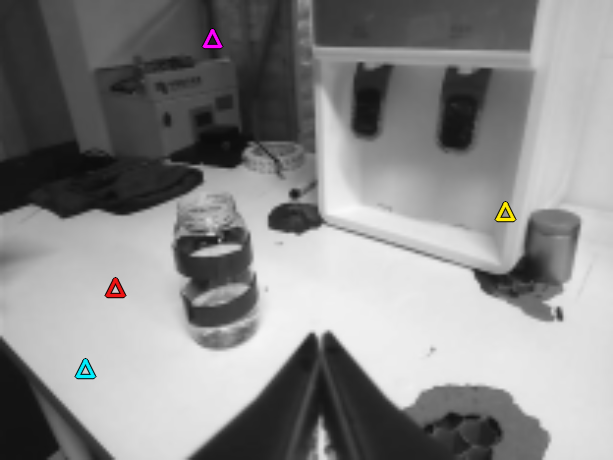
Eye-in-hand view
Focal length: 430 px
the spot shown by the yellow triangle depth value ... 44.9 cm
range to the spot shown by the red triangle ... 48.0 cm
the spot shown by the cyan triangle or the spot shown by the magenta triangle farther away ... The spot shown by the magenta triangle
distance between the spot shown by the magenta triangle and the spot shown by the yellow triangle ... 221.5 cm
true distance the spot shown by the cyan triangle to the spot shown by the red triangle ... 12.3 cm
